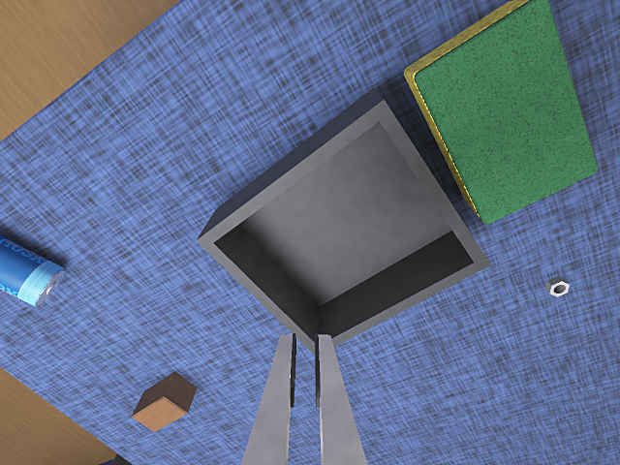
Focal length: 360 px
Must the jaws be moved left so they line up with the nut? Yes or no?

No

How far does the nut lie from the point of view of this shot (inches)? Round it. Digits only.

11

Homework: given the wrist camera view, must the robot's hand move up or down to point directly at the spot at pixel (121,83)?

up

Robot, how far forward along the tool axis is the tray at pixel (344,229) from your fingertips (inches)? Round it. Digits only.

5

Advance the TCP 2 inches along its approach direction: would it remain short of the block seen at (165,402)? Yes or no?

Yes

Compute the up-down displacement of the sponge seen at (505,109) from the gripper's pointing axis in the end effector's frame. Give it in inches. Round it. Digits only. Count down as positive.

-3

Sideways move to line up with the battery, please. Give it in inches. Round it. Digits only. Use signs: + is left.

+8

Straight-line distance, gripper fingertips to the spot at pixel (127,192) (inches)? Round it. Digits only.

7

